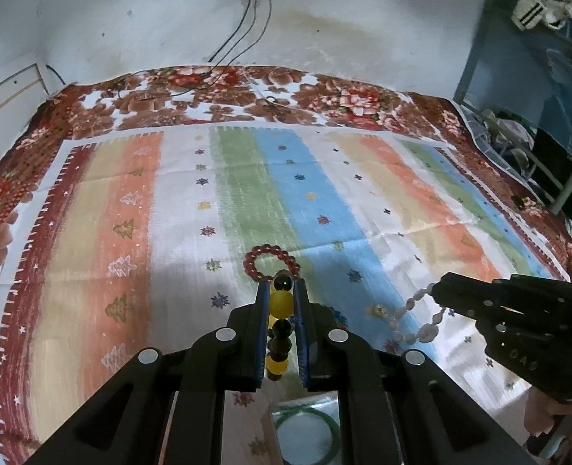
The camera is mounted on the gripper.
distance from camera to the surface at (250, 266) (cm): 33.2
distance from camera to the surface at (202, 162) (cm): 47.6
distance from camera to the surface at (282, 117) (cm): 70.2
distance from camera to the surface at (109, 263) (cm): 28.4
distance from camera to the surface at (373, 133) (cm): 76.1
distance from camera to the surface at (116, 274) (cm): 27.6
